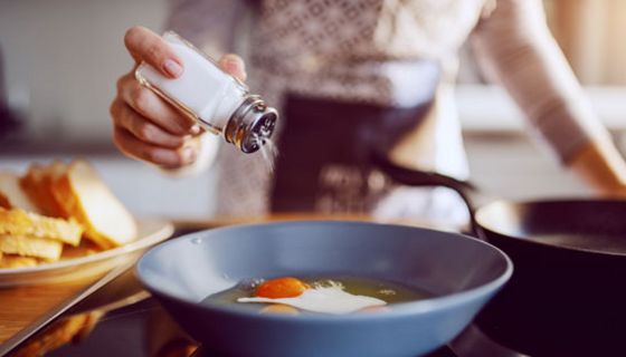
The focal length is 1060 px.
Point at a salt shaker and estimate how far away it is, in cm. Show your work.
Location: (212, 97)
Edge pixels: (142, 63), (269, 136)
Size in the image = √((269 - 142)² + (136 - 63)²) = 146 px
True size ≈ 10.4 cm
Depth = focal length · true size / size in the image = 1060 · 10.4 / 146 = 75.5 cm
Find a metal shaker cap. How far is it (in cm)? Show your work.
Location: (250, 124)
Edge pixels: (237, 146), (264, 102)
Size in the image = √((264 - 237)² + (146 - 102)²) = 52 px
True size ≈ 3.6 cm
Depth = focal length · true size / size in the image = 1060 · 3.6 / 52 = 73.4 cm
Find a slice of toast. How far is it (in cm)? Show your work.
Location: (94, 205)
Edge pixels: (65, 172), (125, 242)
Size in the image = √((125 - 65)² + (242 - 172)²) = 92 px
True size ≈ 7.7 cm
Depth = focal length · true size / size in the image = 1060 · 7.7 / 92 = 88.7 cm
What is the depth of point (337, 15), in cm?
114.6
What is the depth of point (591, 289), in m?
0.624
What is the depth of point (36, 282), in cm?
80.1
